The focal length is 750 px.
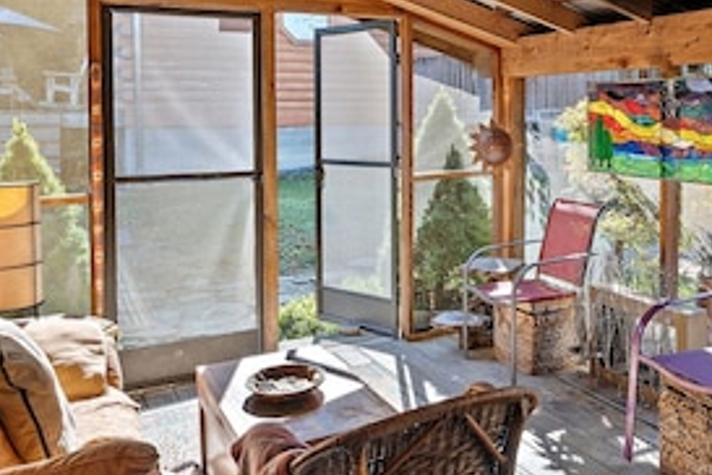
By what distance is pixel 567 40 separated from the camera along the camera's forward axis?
4666 mm

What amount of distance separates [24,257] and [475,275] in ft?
9.77

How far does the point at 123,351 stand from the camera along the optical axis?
5041 mm

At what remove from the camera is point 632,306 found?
14.7 ft

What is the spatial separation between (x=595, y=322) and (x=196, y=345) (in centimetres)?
253

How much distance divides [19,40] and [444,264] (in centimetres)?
300

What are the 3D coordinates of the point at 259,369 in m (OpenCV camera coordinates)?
(-0.38, 0.56, 3.58)

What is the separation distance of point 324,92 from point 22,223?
238 cm

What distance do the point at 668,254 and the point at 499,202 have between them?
163cm

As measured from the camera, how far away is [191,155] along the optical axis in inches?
198

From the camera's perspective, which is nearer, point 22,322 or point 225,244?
point 22,322

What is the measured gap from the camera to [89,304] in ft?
16.0

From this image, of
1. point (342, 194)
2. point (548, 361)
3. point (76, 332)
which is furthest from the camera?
point (342, 194)

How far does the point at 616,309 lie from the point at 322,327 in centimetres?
229

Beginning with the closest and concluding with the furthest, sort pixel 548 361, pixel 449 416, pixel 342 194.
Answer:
pixel 449 416, pixel 548 361, pixel 342 194

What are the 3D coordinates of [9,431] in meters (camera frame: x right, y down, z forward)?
(-0.92, 0.51, 2.44)

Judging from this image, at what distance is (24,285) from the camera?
384cm

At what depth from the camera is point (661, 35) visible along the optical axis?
3874 millimetres

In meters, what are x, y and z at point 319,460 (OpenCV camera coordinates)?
(-0.06, 0.50, 1.86)

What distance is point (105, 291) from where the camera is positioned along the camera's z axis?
4.91 metres

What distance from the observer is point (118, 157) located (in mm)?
4857

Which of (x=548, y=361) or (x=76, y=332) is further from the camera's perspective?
(x=548, y=361)

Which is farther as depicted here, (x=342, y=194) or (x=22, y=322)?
(x=342, y=194)
